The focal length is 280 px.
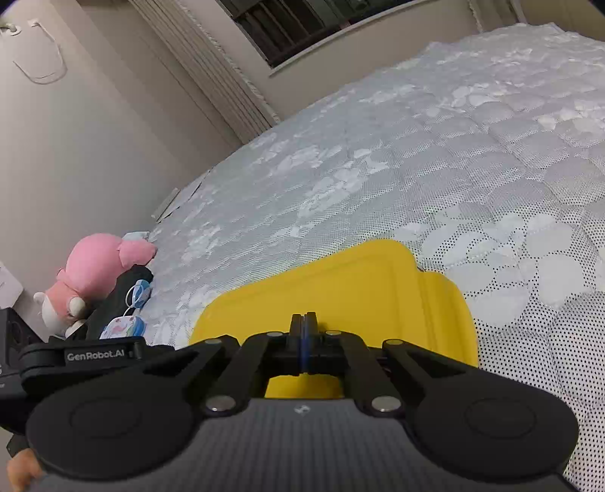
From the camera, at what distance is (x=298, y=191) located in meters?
0.477

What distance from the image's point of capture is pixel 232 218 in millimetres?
579

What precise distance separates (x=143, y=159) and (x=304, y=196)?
4.045ft

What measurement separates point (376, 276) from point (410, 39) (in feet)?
6.491

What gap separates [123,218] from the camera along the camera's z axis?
109.3 centimetres

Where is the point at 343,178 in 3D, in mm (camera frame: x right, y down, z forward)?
(63, -117, 417)

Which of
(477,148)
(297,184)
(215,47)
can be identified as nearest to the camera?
(477,148)

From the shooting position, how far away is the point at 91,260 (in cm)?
67.8

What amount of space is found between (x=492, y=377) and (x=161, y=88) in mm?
2054

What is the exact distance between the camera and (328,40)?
1.482 m

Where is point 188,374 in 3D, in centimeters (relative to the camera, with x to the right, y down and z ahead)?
(-3.0, 3.2, 6.7)

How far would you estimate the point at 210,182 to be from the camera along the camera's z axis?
1055 millimetres

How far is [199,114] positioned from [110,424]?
6.981 feet

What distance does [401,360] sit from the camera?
0.247 feet

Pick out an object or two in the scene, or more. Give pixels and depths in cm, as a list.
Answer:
- tray [340,287]: 17.0 cm

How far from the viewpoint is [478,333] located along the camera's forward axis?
0.508 ft

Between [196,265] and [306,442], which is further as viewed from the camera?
[196,265]

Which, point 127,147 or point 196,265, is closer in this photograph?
point 196,265
